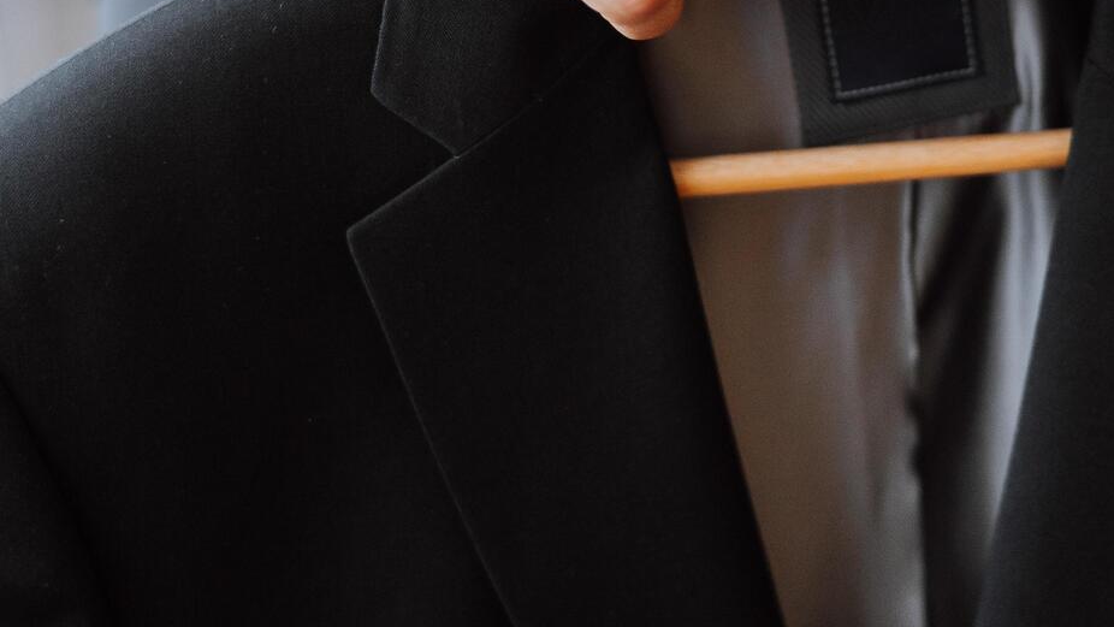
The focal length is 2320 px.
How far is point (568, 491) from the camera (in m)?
0.629
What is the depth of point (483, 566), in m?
0.634
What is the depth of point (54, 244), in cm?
57.7
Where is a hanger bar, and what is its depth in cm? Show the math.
Position in the image: (871, 160)
Opposite edges: (673, 175), (1068, 146)
Apparent size = √((1068 − 673)² + (175 − 146)²) = 396 px
Actual size ≈ 10.9 cm
Distance from the camera = focal length × actual size ÷ apparent size = 2320 × 10.9 ÷ 396 = 63.9 cm
